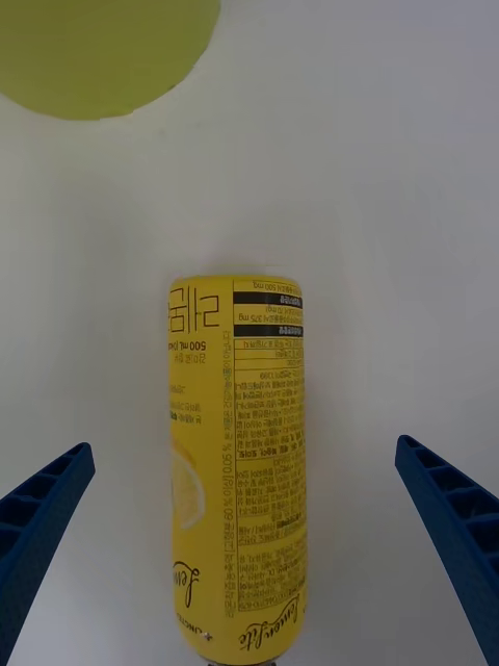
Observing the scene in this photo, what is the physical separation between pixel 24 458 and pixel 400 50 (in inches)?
12.50

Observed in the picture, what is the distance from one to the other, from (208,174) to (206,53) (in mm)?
74

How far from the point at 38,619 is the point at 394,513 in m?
0.203

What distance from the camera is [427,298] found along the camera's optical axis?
0.223 metres

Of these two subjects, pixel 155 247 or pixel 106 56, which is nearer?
pixel 106 56

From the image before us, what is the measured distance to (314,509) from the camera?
0.219m

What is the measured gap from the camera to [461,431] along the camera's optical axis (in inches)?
8.54

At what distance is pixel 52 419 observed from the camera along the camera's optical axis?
0.746 ft

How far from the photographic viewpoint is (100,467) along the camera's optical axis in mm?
226

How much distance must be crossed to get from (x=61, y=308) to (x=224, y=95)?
155 mm

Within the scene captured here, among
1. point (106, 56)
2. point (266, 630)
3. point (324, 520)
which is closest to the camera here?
point (266, 630)

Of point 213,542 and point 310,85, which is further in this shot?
point 310,85

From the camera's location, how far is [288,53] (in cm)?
23.7

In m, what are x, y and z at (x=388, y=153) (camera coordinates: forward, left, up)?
(0.231, -0.080, 0.103)

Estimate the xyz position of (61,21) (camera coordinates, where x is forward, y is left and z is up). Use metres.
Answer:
(0.160, 0.073, 0.124)

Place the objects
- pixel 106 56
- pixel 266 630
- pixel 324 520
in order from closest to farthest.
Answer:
pixel 266 630, pixel 106 56, pixel 324 520

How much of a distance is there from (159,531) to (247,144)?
0.224 metres

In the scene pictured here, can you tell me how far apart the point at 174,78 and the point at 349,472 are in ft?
0.792

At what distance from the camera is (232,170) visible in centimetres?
23.4

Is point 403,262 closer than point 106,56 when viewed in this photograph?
No

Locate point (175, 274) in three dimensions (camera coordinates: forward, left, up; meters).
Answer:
(0.231, 0.041, 0.034)

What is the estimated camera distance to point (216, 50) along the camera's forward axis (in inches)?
9.40

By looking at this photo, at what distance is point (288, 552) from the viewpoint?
17.2 cm
